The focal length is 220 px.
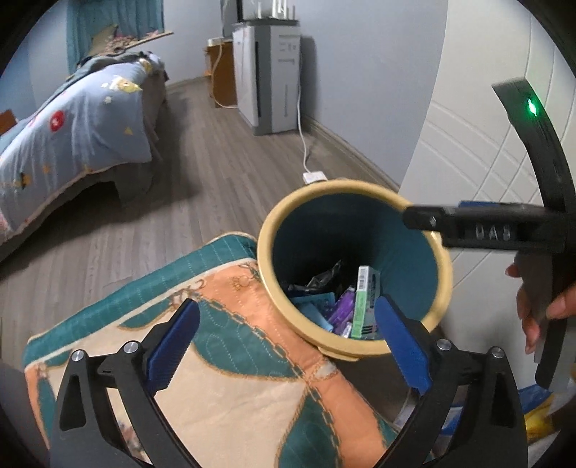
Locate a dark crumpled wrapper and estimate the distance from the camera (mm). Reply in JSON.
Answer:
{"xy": [325, 275], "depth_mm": 454}

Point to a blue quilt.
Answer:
(72, 119)

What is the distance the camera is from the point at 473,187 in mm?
280

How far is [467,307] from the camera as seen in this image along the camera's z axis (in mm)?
336

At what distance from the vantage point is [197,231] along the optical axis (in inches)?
24.15

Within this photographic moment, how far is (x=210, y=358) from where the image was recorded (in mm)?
194

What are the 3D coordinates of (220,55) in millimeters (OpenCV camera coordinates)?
(-447, -1198, 1043)

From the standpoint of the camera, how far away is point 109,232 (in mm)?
600

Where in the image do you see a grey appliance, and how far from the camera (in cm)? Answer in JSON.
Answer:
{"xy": [266, 75], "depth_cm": 78.4}

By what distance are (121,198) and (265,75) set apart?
799 millimetres

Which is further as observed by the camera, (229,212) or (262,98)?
(262,98)

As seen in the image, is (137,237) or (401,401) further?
(137,237)

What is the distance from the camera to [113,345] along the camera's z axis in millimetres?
186

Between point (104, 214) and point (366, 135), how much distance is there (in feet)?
3.456

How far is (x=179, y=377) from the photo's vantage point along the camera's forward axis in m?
0.180

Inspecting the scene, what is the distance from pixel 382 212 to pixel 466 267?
22.3 cm

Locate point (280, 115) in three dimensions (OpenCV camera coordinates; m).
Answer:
(-0.038, -0.598, 0.964)

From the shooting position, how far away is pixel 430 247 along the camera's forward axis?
10.75 inches

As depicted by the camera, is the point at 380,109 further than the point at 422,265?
Yes

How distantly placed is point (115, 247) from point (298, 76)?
3.388 ft
